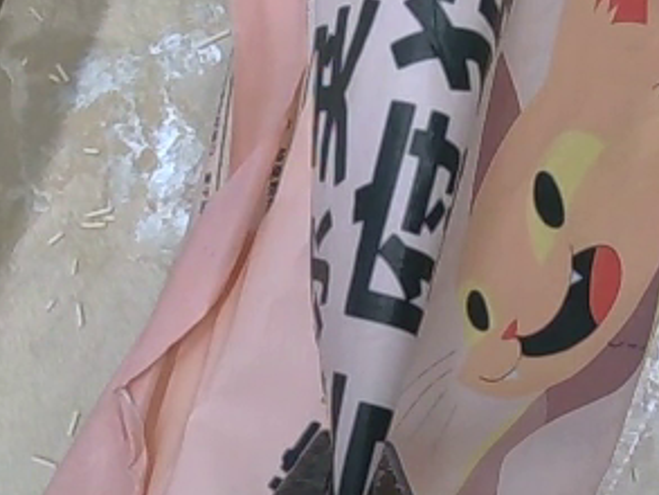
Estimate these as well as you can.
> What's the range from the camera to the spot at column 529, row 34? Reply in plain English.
Seen from the camera, the spot at column 529, row 34 lies at a depth of 137 millimetres.
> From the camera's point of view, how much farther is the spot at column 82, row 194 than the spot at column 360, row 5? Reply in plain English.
From the camera, the spot at column 82, row 194 is more distant than the spot at column 360, row 5 by 169 millimetres.
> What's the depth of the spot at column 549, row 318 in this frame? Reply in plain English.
The distance from the camera to the spot at column 549, row 318 is 163 millimetres.
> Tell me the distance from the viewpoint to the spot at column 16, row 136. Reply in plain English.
The z-distance from the camera to the spot at column 16, row 136 is 284 millimetres.
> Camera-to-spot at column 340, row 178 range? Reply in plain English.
The spot at column 340, row 178 appears at a camera distance of 110 millimetres.
